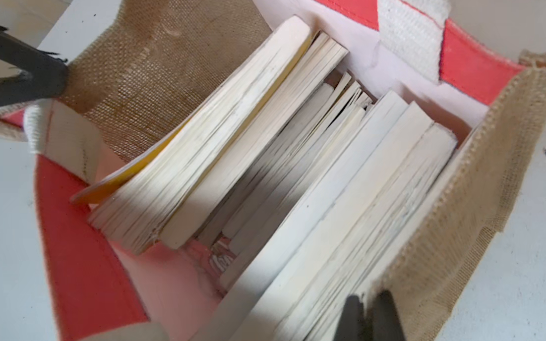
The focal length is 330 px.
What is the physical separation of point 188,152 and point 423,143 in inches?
5.57

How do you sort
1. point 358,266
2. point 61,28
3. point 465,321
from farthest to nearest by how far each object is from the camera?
point 61,28 → point 465,321 → point 358,266

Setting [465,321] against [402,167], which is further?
[465,321]

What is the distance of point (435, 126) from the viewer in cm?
18.0

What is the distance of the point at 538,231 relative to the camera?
0.925ft

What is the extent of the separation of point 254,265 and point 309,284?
3.6 cm

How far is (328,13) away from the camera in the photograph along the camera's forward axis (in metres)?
0.205

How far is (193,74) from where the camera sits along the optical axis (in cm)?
29.6

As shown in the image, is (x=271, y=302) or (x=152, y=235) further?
(x=152, y=235)

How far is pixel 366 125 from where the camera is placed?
199mm

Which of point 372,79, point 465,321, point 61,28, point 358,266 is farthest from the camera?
point 61,28

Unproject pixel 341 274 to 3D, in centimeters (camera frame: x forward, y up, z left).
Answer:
(17.9, -5.1, -3.8)

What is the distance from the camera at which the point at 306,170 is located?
241 millimetres

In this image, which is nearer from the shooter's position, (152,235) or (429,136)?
(429,136)

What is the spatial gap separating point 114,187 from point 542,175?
36.8 cm

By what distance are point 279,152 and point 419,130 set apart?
101mm

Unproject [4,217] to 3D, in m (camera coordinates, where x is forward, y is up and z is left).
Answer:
(0.567, -0.051, 0.342)

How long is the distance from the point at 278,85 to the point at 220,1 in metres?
0.102

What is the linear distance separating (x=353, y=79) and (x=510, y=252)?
0.744ft

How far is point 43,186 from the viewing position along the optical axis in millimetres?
210

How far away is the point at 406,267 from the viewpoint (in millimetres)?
92

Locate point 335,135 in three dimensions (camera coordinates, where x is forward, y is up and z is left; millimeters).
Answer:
(232, 23, -46)

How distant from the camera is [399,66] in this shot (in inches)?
7.17
